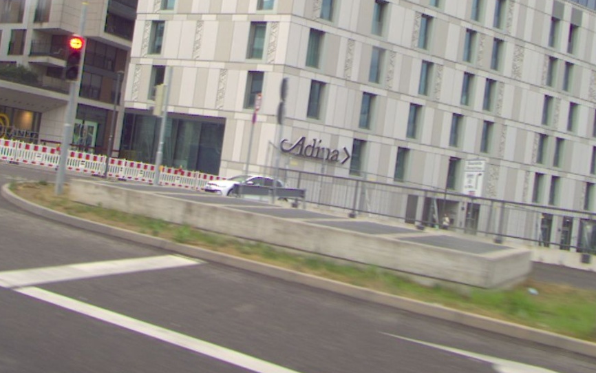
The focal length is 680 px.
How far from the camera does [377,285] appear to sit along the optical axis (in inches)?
353

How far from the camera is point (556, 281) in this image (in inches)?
550

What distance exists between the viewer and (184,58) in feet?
140

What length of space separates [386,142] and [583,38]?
71.0 feet

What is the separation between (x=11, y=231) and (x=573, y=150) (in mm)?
53140

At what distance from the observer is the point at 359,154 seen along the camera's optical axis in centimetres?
4347

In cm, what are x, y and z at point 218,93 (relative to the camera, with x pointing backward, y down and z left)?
(-4120, -550, 488)

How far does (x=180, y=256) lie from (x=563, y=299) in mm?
5839

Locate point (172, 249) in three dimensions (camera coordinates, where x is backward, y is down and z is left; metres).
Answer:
(-9.14, 0.82, 1.70)

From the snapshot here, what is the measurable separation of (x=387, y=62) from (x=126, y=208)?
33.8 m

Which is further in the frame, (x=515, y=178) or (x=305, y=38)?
(x=515, y=178)

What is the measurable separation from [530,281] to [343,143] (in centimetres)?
3062

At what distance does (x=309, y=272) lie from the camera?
358 inches

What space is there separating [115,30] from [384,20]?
103 feet

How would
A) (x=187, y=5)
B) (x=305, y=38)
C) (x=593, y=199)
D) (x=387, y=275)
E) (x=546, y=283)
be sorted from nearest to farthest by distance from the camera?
1. (x=387, y=275)
2. (x=546, y=283)
3. (x=305, y=38)
4. (x=187, y=5)
5. (x=593, y=199)

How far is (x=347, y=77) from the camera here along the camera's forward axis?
4183 centimetres

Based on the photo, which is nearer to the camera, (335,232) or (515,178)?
(335,232)

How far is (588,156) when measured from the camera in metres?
56.7

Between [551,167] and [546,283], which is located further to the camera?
[551,167]

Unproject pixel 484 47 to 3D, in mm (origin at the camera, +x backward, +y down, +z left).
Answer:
(-48594, -9465, -13110)

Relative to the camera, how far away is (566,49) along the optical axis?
53783 mm

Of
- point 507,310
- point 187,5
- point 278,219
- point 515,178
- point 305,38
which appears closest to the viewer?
point 507,310

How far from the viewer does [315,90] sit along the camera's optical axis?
41.0 metres
